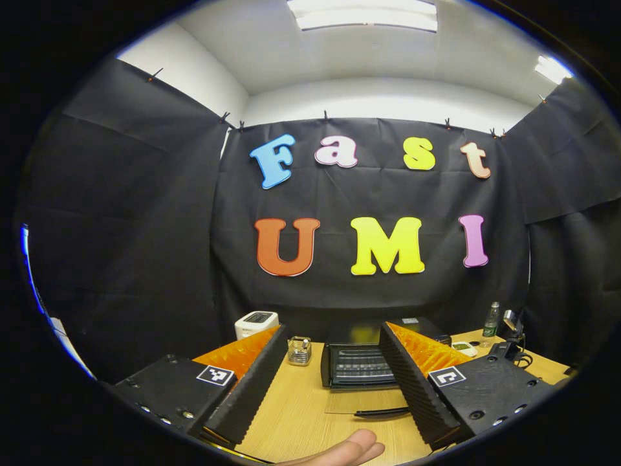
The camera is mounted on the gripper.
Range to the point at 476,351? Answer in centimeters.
42.1 cm.
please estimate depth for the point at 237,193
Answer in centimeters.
98.4 cm.
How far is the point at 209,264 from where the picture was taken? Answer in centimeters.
88.2 cm.
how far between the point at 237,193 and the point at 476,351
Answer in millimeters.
1283 mm.
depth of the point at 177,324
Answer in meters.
0.649 m.
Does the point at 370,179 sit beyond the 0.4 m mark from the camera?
Yes.
